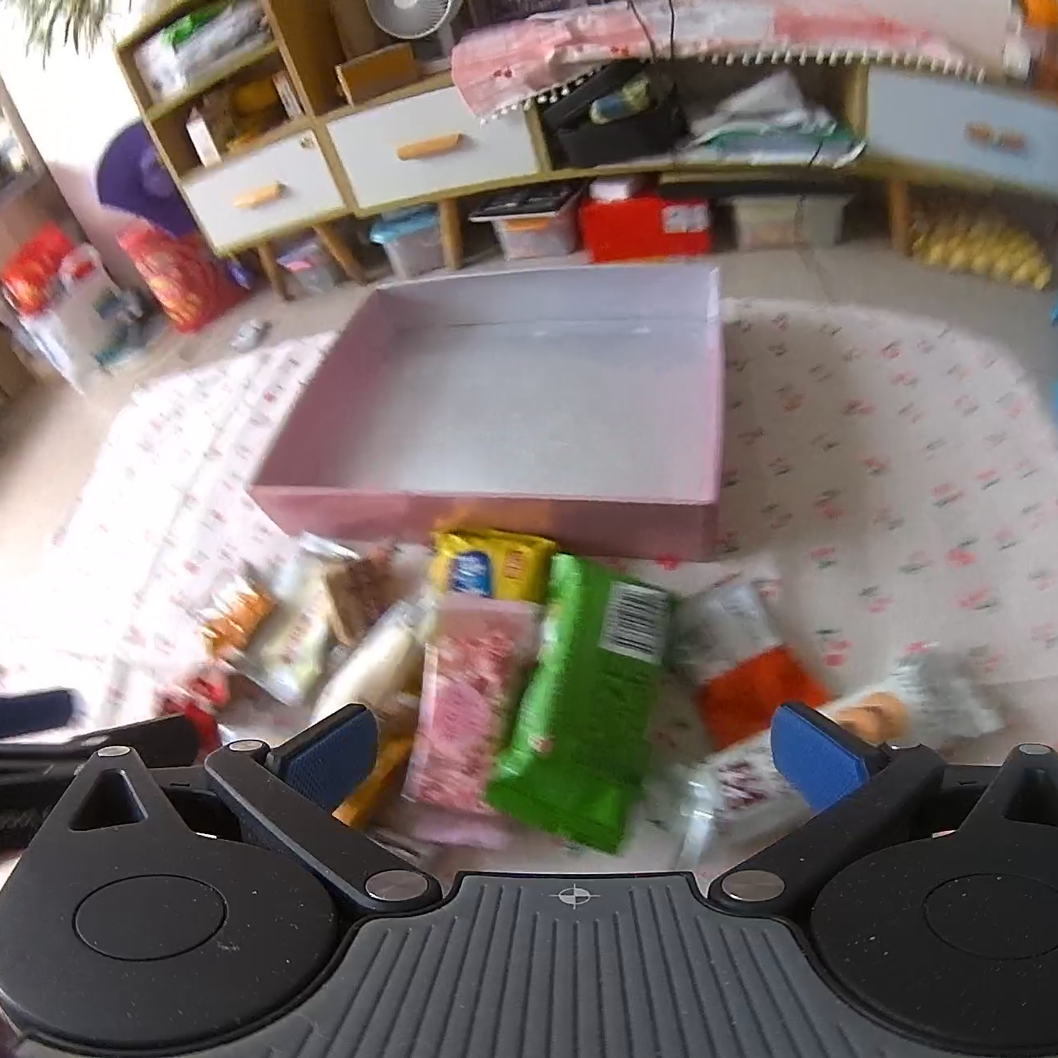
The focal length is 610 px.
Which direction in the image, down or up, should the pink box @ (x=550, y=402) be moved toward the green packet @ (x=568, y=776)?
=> down
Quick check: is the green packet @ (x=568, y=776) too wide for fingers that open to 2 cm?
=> yes
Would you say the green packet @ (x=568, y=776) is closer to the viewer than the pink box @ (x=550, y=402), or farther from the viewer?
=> closer
